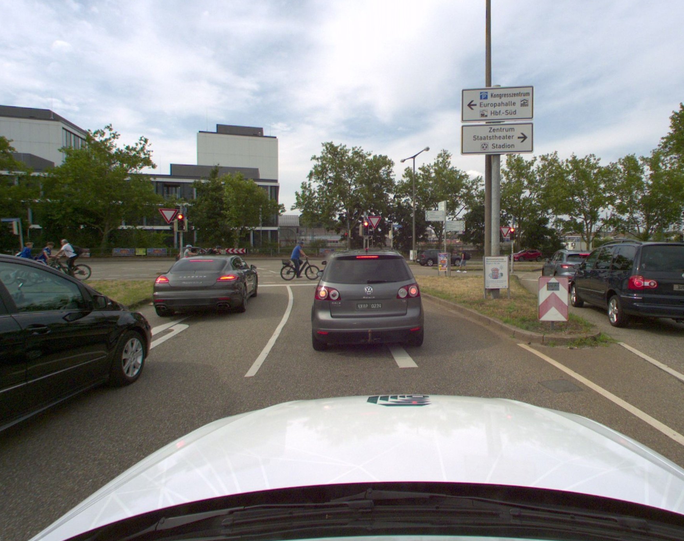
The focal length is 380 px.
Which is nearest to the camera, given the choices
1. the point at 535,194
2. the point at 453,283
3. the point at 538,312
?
the point at 538,312

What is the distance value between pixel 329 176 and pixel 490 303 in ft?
120

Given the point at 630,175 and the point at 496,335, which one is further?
the point at 630,175

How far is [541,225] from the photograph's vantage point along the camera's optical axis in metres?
50.9

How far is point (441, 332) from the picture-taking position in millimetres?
6753

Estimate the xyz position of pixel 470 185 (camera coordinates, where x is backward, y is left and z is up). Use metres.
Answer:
(-47.29, -16.98, 10.90)

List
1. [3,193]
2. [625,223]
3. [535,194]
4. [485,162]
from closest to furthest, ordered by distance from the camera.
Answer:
[485,162]
[3,193]
[535,194]
[625,223]

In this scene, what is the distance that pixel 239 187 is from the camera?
40.1m

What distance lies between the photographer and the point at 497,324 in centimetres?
696

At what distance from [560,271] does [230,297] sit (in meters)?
11.1

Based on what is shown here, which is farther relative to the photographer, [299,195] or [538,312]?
[299,195]

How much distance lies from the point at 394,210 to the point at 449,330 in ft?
126

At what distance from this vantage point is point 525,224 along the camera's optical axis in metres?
48.9

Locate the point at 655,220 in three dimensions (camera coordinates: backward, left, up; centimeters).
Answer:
(-5361, -4984, 767)

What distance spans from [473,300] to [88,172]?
38886 millimetres

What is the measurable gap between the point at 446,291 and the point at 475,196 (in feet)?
133

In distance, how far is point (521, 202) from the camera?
45.6 metres

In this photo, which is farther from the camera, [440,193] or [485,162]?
[440,193]

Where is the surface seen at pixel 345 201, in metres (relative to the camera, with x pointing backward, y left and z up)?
(-41.88, -0.74, 7.57)

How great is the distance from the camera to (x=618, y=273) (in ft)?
22.1

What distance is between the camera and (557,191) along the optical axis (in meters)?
43.9

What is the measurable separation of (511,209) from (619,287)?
150 ft

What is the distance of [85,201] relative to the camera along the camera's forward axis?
38.2 m
